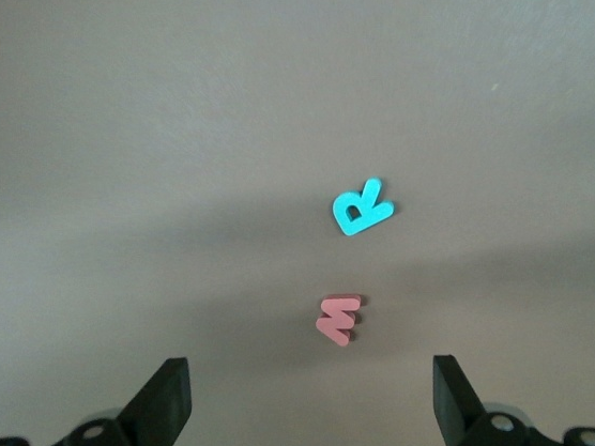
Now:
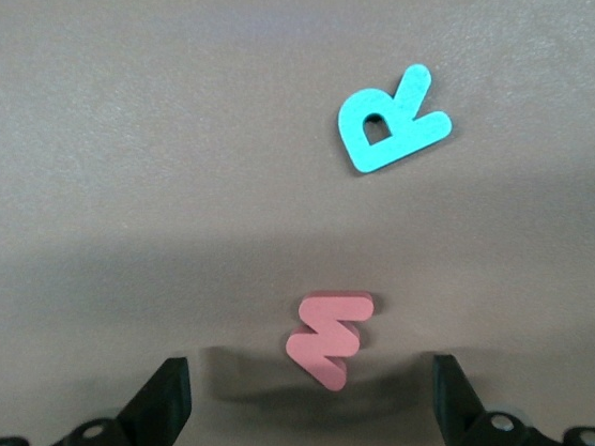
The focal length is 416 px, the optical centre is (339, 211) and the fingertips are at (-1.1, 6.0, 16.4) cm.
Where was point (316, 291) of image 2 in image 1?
[329, 295]
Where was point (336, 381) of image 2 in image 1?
[343, 341]
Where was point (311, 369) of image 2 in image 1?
[330, 335]
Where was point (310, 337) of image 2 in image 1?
[328, 319]
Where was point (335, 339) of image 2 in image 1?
[341, 320]
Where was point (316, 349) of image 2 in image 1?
[331, 325]
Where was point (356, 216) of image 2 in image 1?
[348, 256]
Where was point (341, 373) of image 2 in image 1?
[346, 338]
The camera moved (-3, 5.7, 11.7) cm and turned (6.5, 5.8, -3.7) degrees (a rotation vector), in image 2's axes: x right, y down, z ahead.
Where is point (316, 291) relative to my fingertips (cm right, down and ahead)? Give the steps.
Match in image 1: (329, 295)
Lens distortion: small
Without the rotation = (329, 295) rotated by (-6.5, -5.8, 3.7) degrees = (278, 344)
Shift in y = 344 - 291 = 53 px
Pixels from centre = 344 - 211 = 133 px
Depth = (focal length * move down - pixels from centre * move ahead) / shift = (416 * 5.7 - 133 * 11.7) / 53 = (2371.2 - 1556.1) / 53 = 815.1 / 53 = 15.4 cm
Right of the camera = (x - centre x) * depth / focal length = (316 - 339) * 15.4 / 416 = -0.9 cm
Down from the camera = (y - centre y) * depth / focal length = (291 - 211) * 15.4 / 416 = 3.0 cm
From the fingertips = (right, down, depth) - fingertips = (-0.9, 3.0, 15.4) - (-1.1, 6.0, 16.4) = (0.2, -3.0, -1.0) cm
Between the fingers? no
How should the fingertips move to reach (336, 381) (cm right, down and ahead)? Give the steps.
Match in image 1: (343, 341)
Lens distortion: small
Without the rotation = (343, 341) rotated by (-6.5, -5.8, 3.7) degrees = (290, 394)
Shift in x = 290 - 336 = -46 px
Pixels from centre = 290 - 339 = -49 px
Depth = (focal length * move right - pixels from centre * move ahead) / shift = (416 * (-3) - (-49) * 11.7) / (-46) = (-1248 - (-573.3)) / (-46) = -674.7 / (-46) = 14.7 cm
Right of the camera = (x - centre x) * depth / focal length = (336 - 339) * 14.7 / 416 = -0.1 cm
Down from the camera = (y - centre y) * depth / focal length = (381 - 211) * 14.7 / 416 = 6.0 cm
From the fingertips = (right, down, depth) - fingertips = (-0.1, 6.0, 14.7) - (-1.1, 6.0, 16.4) = (1.0, 0.0, -1.7) cm
Between the fingers? yes
